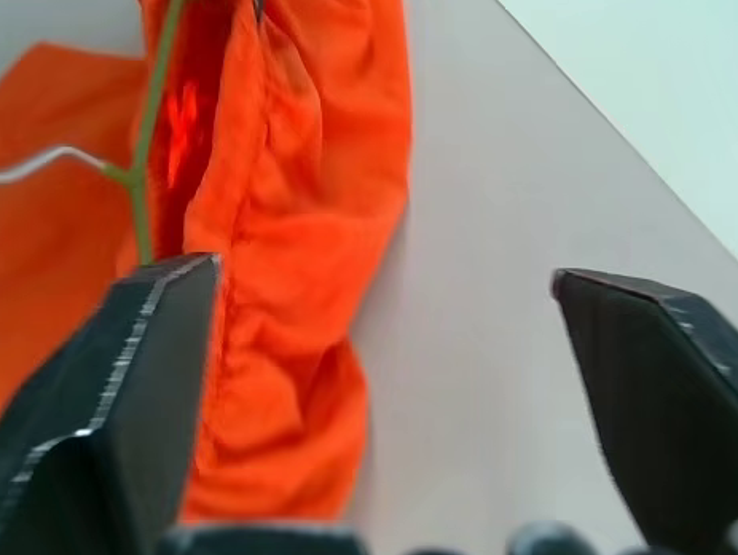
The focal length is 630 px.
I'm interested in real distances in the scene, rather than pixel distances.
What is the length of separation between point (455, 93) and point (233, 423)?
0.19 meters

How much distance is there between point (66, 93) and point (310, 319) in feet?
0.53

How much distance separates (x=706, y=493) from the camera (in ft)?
0.23

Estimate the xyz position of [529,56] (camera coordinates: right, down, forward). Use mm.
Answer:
(82, -113, 318)

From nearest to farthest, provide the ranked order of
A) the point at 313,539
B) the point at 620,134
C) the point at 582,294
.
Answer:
the point at 313,539, the point at 582,294, the point at 620,134

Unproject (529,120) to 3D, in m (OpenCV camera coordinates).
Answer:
(0.078, -0.077, 0.306)

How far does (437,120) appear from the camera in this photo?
30.2 cm

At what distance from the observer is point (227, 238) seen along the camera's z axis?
20.5cm

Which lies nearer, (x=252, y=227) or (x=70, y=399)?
(x=70, y=399)

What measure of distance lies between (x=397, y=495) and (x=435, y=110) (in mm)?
175

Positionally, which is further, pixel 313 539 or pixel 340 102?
pixel 340 102

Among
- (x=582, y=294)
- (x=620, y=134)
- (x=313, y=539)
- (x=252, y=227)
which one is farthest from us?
(x=620, y=134)

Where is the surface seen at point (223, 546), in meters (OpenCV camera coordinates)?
(-0.013, 0.024, 0.056)

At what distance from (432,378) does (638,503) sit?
178 millimetres

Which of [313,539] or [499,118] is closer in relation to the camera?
[313,539]

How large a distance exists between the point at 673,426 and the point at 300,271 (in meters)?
0.17

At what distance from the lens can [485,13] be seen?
0.33 meters

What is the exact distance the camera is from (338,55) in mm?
284

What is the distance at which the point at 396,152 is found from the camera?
0.28 meters

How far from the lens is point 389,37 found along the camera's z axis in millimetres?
300

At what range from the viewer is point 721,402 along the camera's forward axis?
0.215 ft

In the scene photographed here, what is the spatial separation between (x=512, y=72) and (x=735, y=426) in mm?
279

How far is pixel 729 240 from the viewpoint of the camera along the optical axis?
0.944 ft
